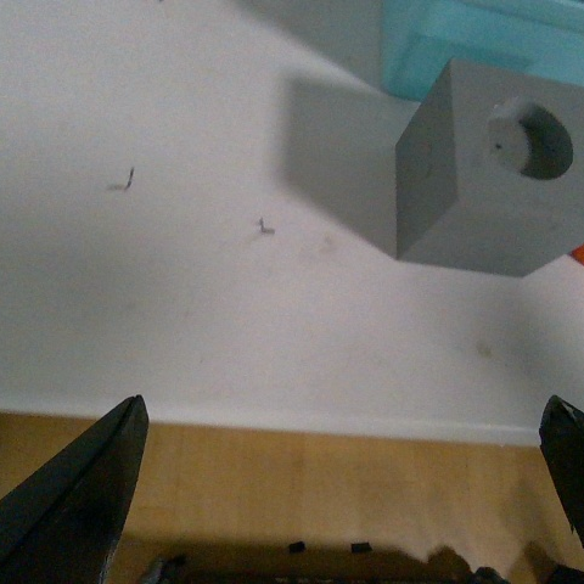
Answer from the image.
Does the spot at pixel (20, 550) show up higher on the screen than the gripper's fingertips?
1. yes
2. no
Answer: 2
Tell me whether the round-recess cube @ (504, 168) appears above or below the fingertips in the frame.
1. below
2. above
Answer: 2
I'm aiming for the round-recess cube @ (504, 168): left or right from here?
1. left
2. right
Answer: 2
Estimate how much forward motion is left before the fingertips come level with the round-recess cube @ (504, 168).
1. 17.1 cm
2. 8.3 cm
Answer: 1
